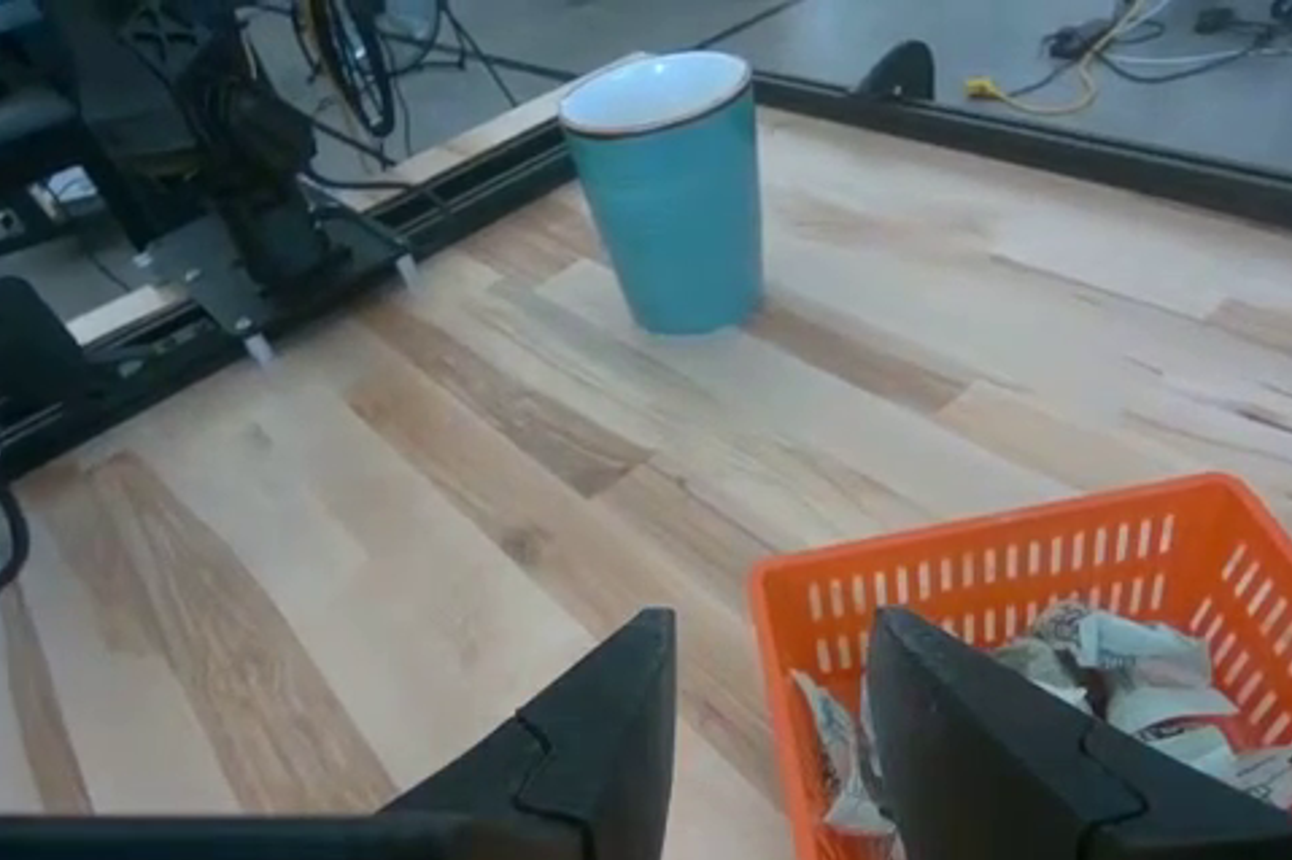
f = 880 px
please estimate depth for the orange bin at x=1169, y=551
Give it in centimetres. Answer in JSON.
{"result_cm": 27.8}
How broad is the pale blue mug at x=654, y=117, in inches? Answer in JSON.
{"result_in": 3.4}
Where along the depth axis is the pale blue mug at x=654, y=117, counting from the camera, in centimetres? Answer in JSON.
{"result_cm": 39.6}
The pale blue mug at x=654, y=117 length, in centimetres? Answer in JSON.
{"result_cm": 13.5}
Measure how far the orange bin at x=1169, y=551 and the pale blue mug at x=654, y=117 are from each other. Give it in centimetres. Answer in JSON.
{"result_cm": 27.9}
